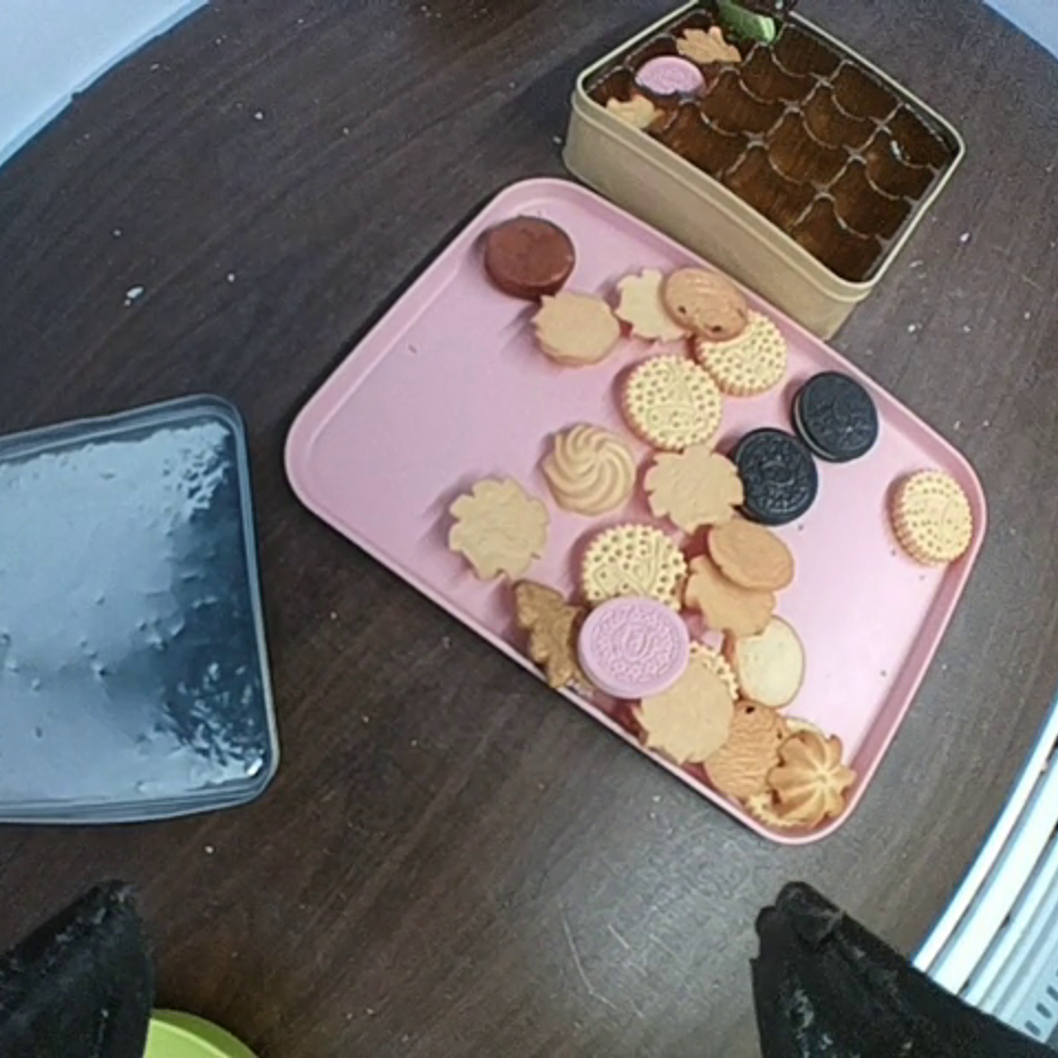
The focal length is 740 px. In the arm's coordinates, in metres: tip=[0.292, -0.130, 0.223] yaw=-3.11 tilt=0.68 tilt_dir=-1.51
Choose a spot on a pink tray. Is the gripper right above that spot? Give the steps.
Pink tray: at (448, 397)
Going straight down, the gripper lands at: (466, 807)
Error right in the picture ≈ -0.007 m
Error up in the picture ≈ 0.182 m
Picture right, in the arm's axes = (cos(yaw), sin(yaw)) = (cos(-3.11), sin(-3.11)) = (-1.000, -0.032)
Picture up, in the arm's axes = (-sin(yaw), cos(yaw)) = (0.032, -1.000)
Move = error right × picture right + error up × picture up = -0.007 × (-1.000, -0.032) + 0.182 × (0.032, -1.000) = (0.013, -0.182) m
Goal = tip + move = (0.292, -0.130) + (0.013, -0.182) = (0.305, -0.312) m
Distance to move = √(0.013² + (-0.182)²) = 0.182 m
Lined up (within 0.02 m)? 0.182 ≥ 0.02, so no
